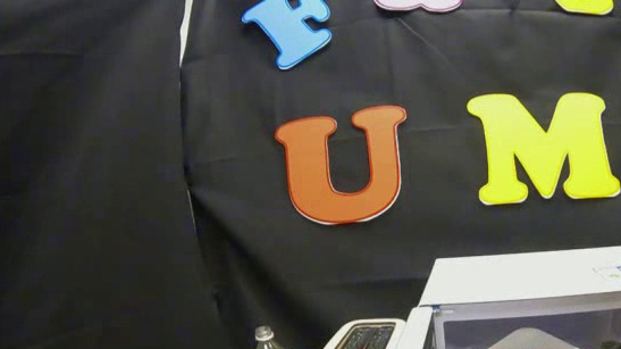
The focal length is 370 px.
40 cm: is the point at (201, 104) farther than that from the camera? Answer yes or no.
yes

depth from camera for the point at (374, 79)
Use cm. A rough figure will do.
84 cm

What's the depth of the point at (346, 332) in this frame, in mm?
525 mm

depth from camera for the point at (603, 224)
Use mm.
616 mm

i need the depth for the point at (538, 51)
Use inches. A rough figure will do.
29 in

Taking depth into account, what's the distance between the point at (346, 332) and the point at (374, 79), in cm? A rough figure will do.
64 cm

